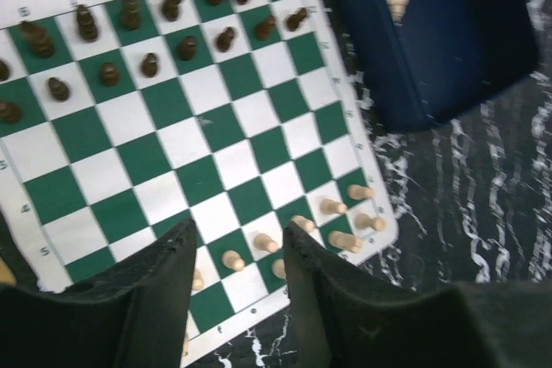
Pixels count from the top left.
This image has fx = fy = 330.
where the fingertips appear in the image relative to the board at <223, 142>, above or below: below
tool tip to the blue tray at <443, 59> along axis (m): 0.282
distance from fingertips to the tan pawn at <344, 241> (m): 0.207
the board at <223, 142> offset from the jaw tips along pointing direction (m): 0.144
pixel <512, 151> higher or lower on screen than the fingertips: higher
